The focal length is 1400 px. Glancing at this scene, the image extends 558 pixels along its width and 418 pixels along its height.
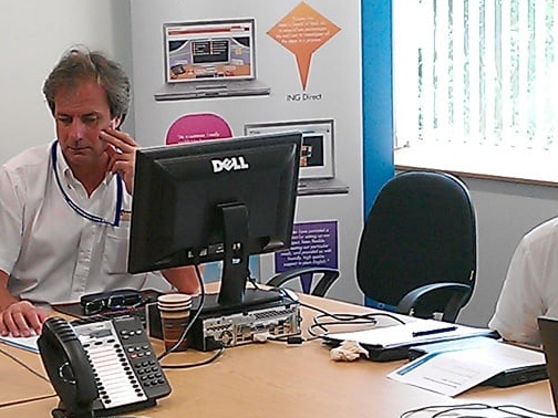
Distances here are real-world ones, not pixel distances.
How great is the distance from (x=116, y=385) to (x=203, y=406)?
0.57ft

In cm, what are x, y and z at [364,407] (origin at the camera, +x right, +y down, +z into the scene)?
(16, 38, 264)

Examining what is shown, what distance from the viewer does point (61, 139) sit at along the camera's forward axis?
3664 mm

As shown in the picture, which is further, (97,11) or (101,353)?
(97,11)

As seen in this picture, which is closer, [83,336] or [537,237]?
[83,336]

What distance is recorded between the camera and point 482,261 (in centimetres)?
537

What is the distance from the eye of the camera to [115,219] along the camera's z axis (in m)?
3.72

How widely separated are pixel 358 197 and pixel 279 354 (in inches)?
86.9

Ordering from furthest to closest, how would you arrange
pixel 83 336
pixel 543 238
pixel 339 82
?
pixel 339 82
pixel 543 238
pixel 83 336

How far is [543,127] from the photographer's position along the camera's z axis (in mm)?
5388

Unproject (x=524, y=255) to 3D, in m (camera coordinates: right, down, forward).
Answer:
(0.59, 0.11, 3.35)

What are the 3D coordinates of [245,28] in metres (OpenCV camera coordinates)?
(-0.12, -0.66, 5.10)

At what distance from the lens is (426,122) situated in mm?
5888

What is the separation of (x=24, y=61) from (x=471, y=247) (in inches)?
76.2

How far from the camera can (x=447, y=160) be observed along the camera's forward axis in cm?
561

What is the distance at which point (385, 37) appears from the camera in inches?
207

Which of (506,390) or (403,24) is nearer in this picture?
(506,390)

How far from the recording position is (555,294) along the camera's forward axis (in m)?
3.29

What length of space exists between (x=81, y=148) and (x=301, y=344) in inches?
33.6

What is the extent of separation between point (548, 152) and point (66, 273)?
2333mm

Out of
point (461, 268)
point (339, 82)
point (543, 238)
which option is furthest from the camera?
point (339, 82)

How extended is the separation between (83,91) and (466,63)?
95.0 inches

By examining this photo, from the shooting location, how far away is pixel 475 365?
2848 millimetres
